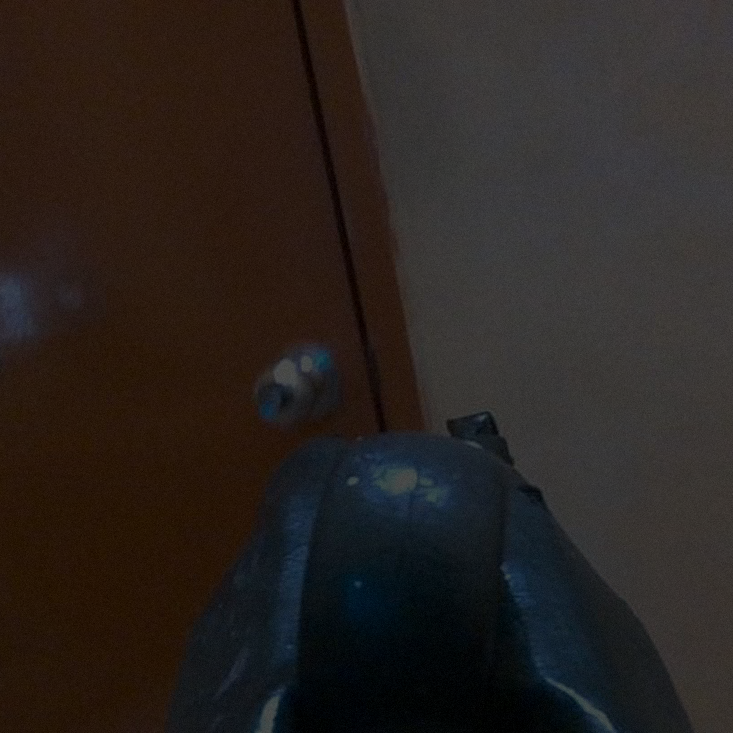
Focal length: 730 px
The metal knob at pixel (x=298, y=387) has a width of 7 centimetres.
